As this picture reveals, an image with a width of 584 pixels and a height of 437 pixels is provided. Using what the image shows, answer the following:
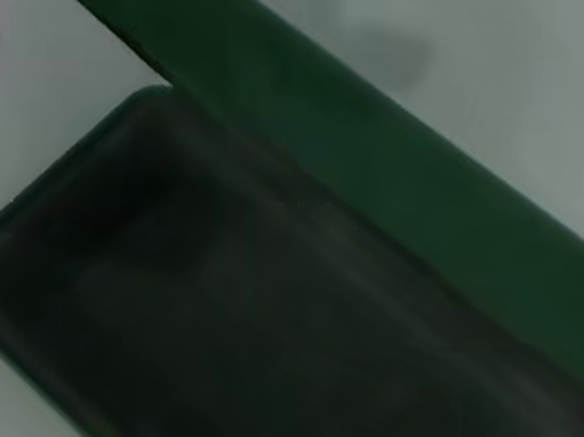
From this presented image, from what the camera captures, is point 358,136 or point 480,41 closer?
point 358,136

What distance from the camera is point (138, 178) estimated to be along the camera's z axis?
28.9 cm

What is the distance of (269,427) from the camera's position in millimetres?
259

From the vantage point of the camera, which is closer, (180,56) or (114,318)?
(180,56)

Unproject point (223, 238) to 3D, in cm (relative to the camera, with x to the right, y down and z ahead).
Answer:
(-1.4, 0.4, 28.0)

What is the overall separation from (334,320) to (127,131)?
0.211 ft

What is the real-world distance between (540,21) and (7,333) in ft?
0.444

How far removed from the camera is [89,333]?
0.893 feet

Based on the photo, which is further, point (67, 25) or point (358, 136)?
point (67, 25)

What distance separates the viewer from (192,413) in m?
0.262

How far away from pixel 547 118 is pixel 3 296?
0.398ft

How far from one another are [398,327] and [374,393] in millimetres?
15

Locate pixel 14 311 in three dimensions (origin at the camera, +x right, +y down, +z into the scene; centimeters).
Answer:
(-5.7, 1.9, 27.6)

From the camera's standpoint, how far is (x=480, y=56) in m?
0.300

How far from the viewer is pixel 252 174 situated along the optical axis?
28.6 cm

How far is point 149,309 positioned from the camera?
27.4 centimetres

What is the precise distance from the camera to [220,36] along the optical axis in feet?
0.702

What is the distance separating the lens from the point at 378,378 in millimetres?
263

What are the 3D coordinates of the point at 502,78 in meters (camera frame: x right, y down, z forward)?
(0.046, -0.031, 0.297)

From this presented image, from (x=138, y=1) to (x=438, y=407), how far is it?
98 millimetres

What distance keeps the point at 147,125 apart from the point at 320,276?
0.175 feet
